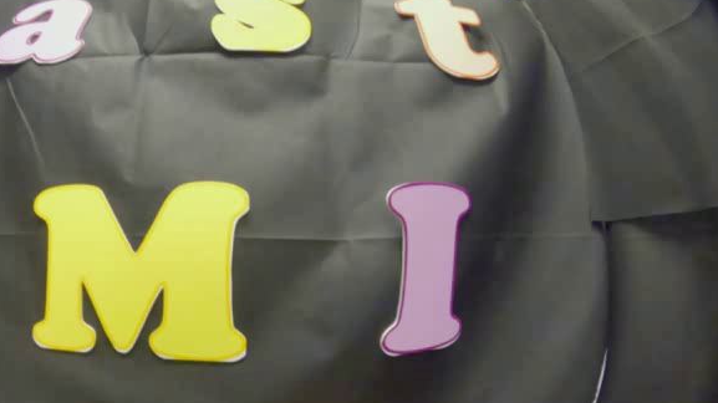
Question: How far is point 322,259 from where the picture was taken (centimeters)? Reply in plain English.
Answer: Point 322,259 has a depth from the camera of 61.1 cm.

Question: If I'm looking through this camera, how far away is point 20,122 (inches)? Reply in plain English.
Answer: From the viewpoint of this photo, point 20,122 is 19.9 in away.

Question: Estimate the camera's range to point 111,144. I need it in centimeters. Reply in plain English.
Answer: Measured from the camera, point 111,144 is 55.6 cm away.

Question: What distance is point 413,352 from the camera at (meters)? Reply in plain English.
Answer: Point 413,352 lies at roughly 0.622 m from the camera.

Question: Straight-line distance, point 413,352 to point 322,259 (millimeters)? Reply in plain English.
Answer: The distance from point 413,352 to point 322,259 is 236 mm.

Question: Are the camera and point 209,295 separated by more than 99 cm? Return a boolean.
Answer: false

